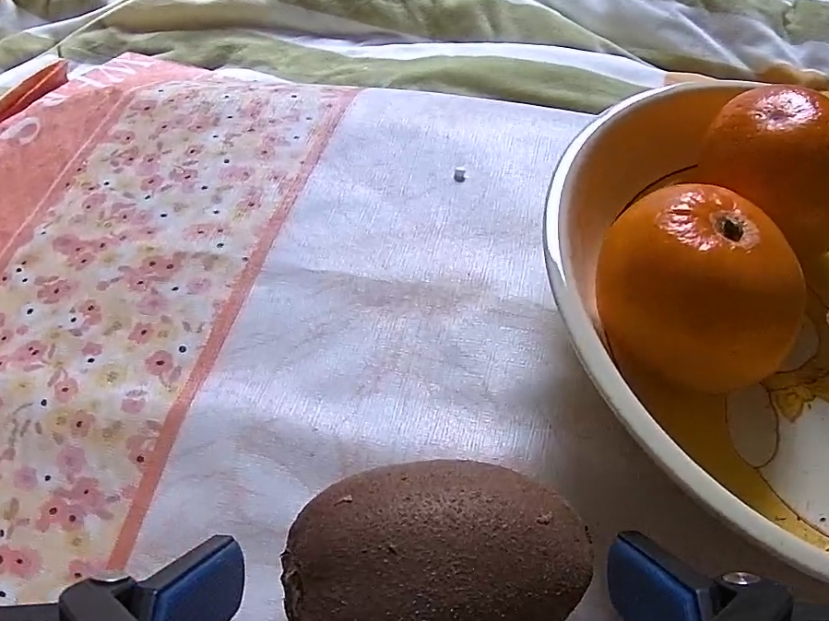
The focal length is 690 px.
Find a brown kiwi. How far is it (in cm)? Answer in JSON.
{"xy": [425, 557], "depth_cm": 13.2}
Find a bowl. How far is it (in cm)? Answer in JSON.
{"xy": [819, 462], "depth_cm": 17.0}
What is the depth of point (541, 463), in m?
0.180
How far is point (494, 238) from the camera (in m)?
0.226
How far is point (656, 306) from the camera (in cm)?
16.1
